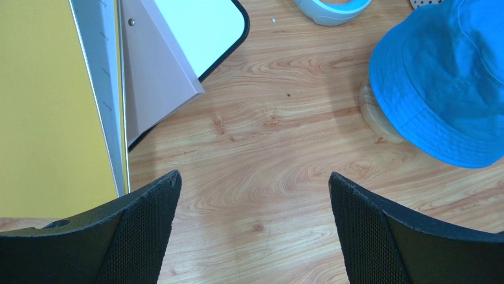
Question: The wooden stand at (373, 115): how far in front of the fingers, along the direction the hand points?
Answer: 24.0 centimeters

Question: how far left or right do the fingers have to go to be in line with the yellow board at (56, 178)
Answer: 22.2 centimeters left

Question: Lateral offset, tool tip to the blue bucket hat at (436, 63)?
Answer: 21.4 centimeters right

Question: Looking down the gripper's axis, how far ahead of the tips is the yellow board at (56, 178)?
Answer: 6.8 centimeters

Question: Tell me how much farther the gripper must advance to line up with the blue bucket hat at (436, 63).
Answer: 18.7 centimeters

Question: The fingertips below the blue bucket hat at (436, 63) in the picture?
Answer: yes

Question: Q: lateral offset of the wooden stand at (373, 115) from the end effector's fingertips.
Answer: 20.1 centimeters right

